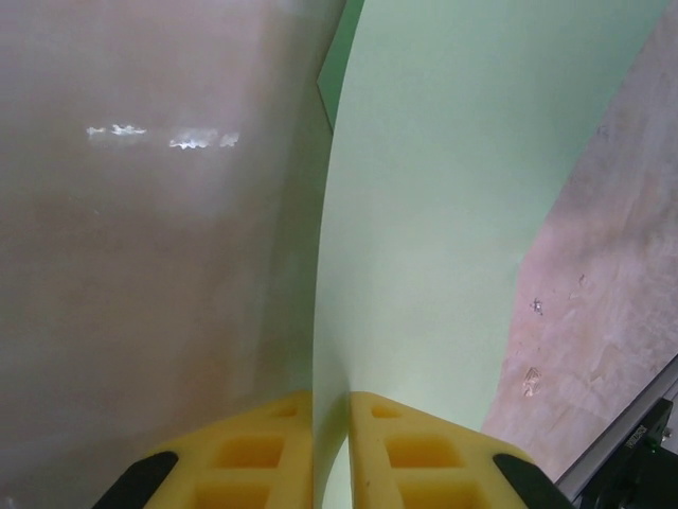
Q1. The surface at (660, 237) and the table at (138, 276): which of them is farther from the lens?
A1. surface at (660, 237)

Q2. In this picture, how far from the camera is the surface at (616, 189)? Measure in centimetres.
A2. 20.3

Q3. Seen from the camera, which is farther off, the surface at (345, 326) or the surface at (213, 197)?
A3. surface at (345, 326)

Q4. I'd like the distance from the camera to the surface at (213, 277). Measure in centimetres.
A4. 8.1

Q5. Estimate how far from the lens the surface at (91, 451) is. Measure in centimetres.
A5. 7.5

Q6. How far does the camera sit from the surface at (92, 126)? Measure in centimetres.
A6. 6.2

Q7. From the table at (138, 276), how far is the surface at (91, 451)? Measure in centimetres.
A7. 3.4

